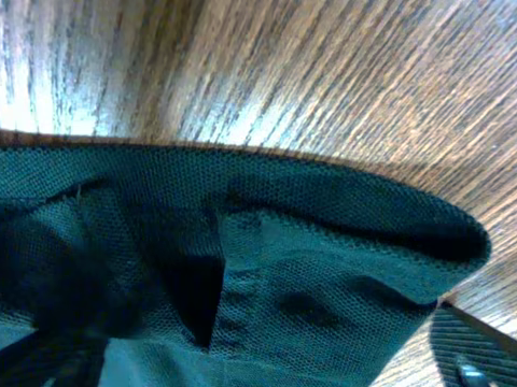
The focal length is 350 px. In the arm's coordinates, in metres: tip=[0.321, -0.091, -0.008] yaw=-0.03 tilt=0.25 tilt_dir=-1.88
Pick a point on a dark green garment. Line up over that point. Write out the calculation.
Dark green garment: pixel (260, 268)
Where the gripper would land: (275, 320)
Gap right in the picture: about -0.003 m
Gap up in the picture: about 0.023 m
Picture right, in the arm's axes = (cos(yaw), sin(yaw)) = (cos(-0.03), sin(-0.03)) = (1.000, -0.030)
Picture up, in the arm's axes = (-sin(yaw), cos(yaw)) = (0.030, 1.000)
Move = gap right * picture right + gap up * picture up = -0.003 * (1.000, -0.030) + 0.023 * (0.030, 1.000) = (-0.002, 0.023) m
New position = tip + move = (0.321, -0.091) + (-0.002, 0.023) = (0.319, -0.068) m
Distance to move = sqrt((-0.002)^2 + 0.023^2) = 0.023 m
Lined up already (within 0.02 m)? 0.023 >= 0.02, so no
